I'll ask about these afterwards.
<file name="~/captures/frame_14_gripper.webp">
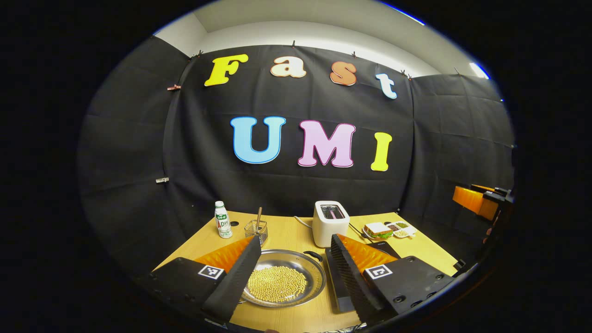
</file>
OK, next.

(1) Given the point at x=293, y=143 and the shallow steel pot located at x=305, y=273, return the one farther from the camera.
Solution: The point at x=293, y=143.
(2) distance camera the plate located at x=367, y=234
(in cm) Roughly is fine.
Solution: About 56 cm.
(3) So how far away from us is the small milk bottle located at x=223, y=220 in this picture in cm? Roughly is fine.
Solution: About 55 cm.
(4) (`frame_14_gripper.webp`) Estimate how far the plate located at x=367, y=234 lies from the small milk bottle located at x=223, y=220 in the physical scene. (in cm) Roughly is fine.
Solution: About 65 cm.
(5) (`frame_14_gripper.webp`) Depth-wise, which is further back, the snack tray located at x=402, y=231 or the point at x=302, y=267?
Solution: The snack tray located at x=402, y=231.
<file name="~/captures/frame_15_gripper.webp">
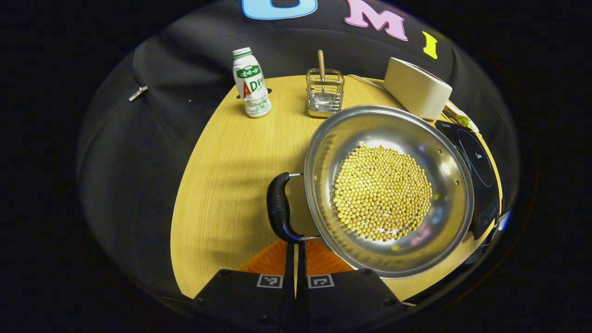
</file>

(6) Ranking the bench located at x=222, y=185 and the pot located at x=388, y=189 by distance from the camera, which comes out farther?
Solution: The bench.
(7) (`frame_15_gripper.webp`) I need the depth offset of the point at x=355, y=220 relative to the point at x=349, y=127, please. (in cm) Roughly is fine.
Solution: About -3 cm.
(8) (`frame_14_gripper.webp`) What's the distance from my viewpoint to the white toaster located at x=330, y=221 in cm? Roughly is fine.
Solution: About 50 cm.
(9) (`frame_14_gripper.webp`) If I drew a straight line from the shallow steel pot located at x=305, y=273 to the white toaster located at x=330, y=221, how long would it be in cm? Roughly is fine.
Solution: About 23 cm.
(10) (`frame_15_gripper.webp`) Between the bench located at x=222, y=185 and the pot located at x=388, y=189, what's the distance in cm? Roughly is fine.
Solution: About 27 cm.
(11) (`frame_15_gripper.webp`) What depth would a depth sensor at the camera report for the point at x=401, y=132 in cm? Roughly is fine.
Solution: About 21 cm.
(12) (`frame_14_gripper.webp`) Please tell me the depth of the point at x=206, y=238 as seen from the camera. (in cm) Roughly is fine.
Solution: About 52 cm.
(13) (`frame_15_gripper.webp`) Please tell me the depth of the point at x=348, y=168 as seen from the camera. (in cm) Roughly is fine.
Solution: About 22 cm.
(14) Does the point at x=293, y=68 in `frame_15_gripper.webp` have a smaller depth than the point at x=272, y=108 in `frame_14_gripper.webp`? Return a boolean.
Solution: True
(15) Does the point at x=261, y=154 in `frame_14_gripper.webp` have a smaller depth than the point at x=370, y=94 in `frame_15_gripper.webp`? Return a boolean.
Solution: False
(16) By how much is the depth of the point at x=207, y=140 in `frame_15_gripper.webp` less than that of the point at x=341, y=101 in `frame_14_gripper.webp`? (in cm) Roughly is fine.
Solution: 55 cm.
